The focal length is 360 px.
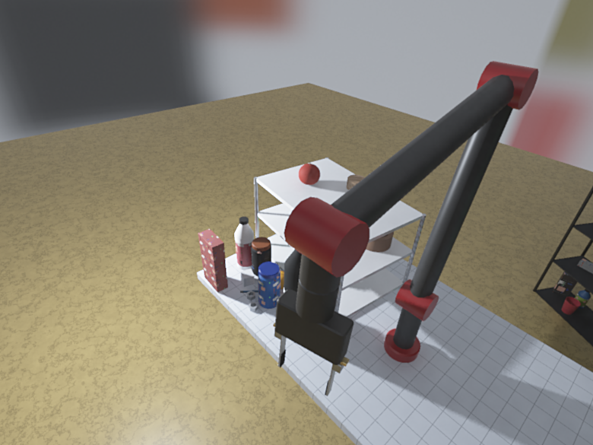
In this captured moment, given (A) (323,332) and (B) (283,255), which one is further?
(B) (283,255)

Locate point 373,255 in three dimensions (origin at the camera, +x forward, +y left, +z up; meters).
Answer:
(1.108, -0.236, -0.100)

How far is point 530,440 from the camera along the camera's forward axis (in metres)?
0.823

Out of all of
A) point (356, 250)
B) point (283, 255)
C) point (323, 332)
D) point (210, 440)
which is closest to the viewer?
point (356, 250)

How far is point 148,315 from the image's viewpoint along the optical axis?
222.6cm

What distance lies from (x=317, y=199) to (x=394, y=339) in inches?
26.50

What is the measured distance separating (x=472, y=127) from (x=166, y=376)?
1.897m

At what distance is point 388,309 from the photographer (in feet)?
3.688

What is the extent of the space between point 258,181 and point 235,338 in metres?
1.247

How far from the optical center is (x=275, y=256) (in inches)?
50.92

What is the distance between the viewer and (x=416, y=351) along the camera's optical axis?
3.157 ft

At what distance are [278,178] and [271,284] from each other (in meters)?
0.362

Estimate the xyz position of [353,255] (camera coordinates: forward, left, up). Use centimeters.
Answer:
(43.4, -6.9, -4.0)

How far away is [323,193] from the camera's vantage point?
44.54 inches

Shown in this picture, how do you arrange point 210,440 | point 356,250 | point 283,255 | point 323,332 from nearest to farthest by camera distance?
point 356,250
point 323,332
point 283,255
point 210,440

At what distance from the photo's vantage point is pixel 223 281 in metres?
1.145

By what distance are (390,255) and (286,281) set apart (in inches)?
14.38

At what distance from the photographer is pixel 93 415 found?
172.3 centimetres

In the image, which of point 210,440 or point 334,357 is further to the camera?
point 210,440

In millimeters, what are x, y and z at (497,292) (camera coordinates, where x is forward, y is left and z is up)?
(2512, -1393, -485)

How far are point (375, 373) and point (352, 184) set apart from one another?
546mm

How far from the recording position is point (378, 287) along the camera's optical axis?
3.890 ft
